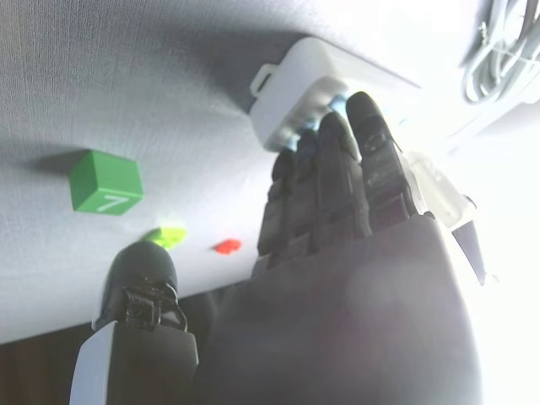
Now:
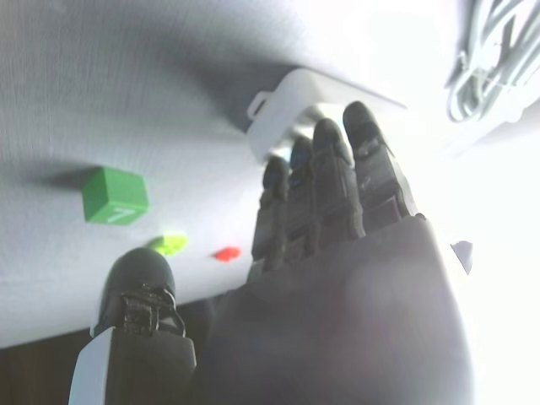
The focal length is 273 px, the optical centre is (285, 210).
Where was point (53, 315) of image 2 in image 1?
[49, 311]
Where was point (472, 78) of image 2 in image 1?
[492, 53]
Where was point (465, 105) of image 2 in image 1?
[481, 85]
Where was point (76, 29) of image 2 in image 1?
out of view
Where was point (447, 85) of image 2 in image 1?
[463, 63]
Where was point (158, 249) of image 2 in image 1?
[156, 241]
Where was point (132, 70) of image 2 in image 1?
[119, 35]
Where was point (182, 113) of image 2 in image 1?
[178, 89]
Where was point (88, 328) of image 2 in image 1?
[88, 322]
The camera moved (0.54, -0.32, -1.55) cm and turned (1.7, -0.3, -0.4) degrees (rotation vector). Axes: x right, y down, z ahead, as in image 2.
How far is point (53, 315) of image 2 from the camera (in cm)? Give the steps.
In image 1: (49, 311)
Lens distortion: small
Corrected for the turn = (49, 311) rotated by (-1.7, 0.3, 0.4) degrees = (48, 318)
Disparity in x = 48 - 53 = -5 px, too small to triangulate
Estimated depth: about 41.0 cm
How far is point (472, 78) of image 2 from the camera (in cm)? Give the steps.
In image 1: (492, 53)
Lens distortion: small
Corrected for the turn = (492, 53) rotated by (-1.7, 0.3, 0.4) degrees = (492, 64)
Disparity in x = 492 - 472 = 20 px
Pixels from centre = 492 - 285 = 207 px
Depth = (focal length * move right - pixels from centre * move ahead) / disparity = (273 * 0.54 - 207 * (-1.55)) / 20 = (147.42 - (-320.85)) / 20 = 468.27 / 20 = 23.4 cm
